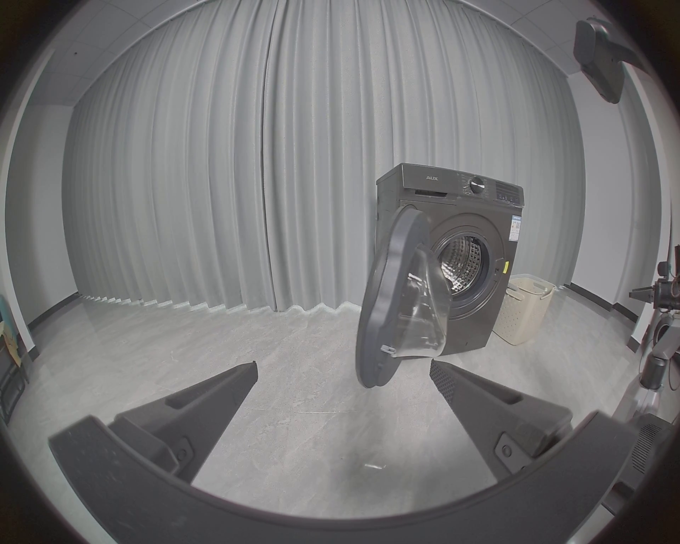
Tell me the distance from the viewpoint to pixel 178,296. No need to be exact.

1.19 m

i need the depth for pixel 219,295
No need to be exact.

1.23 m

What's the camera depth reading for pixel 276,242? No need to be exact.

1.08 m

